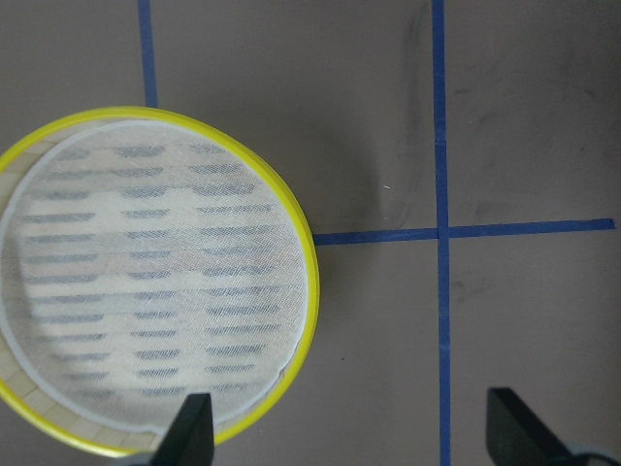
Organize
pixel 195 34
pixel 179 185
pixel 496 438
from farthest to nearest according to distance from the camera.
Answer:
pixel 195 34, pixel 179 185, pixel 496 438

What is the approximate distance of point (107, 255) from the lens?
301 mm

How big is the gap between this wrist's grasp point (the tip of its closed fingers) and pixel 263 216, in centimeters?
16.1

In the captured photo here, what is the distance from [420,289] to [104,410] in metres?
0.264

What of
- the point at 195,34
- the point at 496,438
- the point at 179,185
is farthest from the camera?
the point at 195,34

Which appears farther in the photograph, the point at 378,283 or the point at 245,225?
the point at 378,283

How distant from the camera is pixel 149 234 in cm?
30.0

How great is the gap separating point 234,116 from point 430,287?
0.226 m

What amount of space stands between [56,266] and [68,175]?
0.062 m

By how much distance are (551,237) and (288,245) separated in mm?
246

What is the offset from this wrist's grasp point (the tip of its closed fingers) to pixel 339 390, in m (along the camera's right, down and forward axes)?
(0.010, 0.085, 0.246)

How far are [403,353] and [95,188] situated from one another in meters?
0.284

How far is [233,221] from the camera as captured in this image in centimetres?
29.9

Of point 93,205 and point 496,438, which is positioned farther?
point 93,205

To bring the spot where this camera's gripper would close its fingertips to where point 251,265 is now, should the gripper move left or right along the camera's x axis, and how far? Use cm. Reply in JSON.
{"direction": "left", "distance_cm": 5.4}

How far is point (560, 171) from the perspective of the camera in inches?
15.30

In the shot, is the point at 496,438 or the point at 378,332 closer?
the point at 496,438

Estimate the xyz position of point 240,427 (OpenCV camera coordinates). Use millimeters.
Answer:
(-47, 122, 276)

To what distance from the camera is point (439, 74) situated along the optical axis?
1.237 feet

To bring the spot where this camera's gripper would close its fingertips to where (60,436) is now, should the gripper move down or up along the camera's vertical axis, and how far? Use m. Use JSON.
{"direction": "down", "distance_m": 0.068}

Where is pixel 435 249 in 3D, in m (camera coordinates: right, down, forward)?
(0.104, 0.017, 0.393)

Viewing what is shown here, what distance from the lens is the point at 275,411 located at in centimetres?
40.7

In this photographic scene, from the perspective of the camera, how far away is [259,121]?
1.240 feet

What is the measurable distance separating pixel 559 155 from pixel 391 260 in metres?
0.171

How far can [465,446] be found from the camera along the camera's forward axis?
414 millimetres

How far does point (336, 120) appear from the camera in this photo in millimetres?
379

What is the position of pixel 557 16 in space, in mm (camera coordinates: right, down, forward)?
(202, -180, 374)
